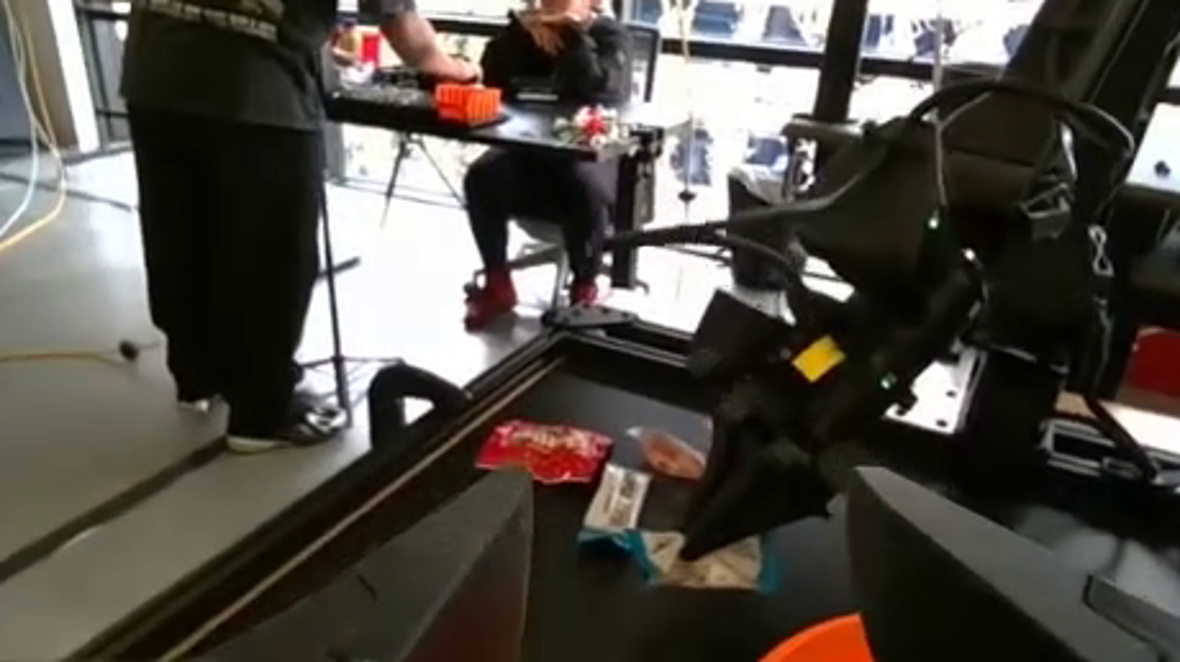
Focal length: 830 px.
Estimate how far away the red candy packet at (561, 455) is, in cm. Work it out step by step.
Real size ≈ 8.3 cm
Endpoints: (487, 446), (604, 461)
Apparent size = √((604 − 487)² + (461 − 446)²) = 118 px
Depth = focal length × real size / apparent size = 830 × 8.3 / 118 = 58.4 cm
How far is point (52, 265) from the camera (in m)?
3.08
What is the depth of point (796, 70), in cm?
307.0
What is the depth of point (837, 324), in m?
0.41
